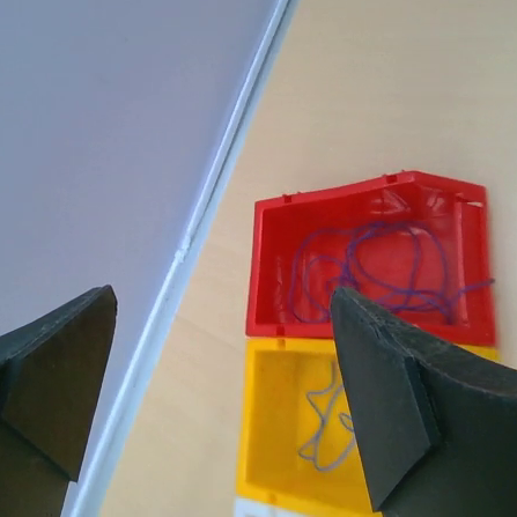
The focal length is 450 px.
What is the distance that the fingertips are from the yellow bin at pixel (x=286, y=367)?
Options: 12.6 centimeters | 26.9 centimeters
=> 26.9 centimeters
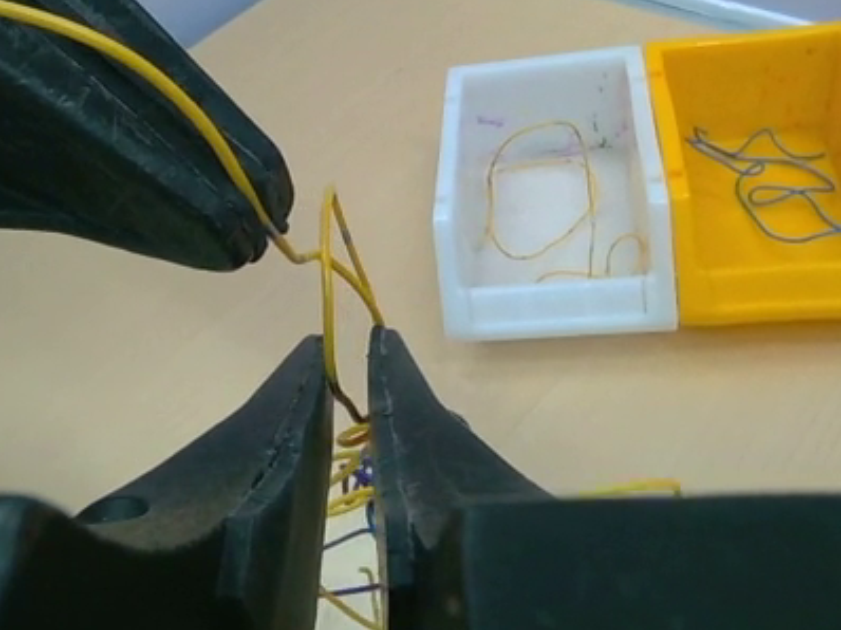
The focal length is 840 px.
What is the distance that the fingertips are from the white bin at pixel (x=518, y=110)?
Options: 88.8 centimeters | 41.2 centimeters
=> 41.2 centimeters
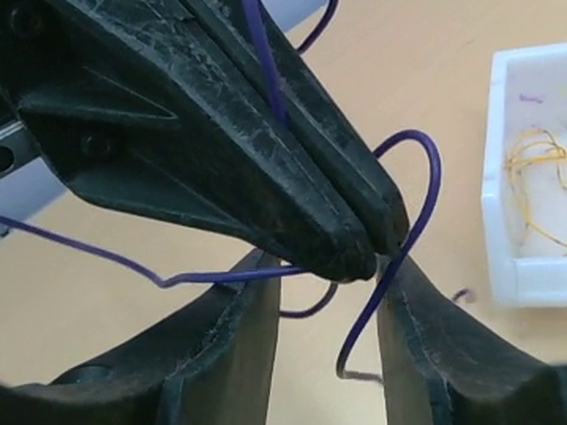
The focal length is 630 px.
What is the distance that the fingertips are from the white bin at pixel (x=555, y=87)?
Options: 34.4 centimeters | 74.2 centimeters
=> 34.4 centimeters
